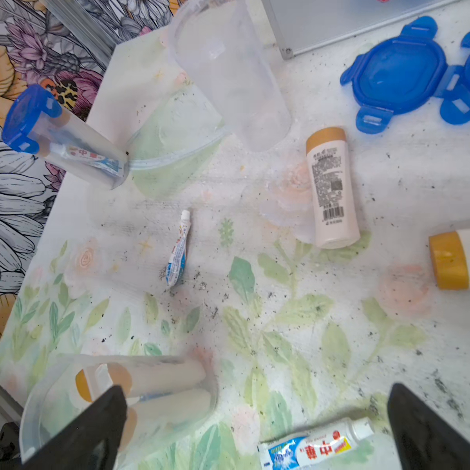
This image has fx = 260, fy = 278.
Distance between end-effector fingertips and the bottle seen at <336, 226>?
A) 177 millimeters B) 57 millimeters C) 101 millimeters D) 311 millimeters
A
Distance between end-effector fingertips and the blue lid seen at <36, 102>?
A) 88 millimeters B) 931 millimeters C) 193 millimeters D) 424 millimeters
D
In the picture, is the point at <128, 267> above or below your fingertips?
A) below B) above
B
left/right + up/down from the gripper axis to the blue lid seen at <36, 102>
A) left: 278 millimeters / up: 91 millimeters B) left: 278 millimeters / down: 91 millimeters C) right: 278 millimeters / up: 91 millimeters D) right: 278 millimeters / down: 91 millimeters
A
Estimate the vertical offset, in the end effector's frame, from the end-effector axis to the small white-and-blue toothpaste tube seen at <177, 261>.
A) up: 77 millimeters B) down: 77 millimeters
B
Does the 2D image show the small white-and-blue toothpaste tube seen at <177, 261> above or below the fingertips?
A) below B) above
B
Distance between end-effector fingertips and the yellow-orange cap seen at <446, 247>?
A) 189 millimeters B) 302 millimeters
A
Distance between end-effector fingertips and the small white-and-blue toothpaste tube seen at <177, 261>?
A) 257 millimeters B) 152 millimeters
A
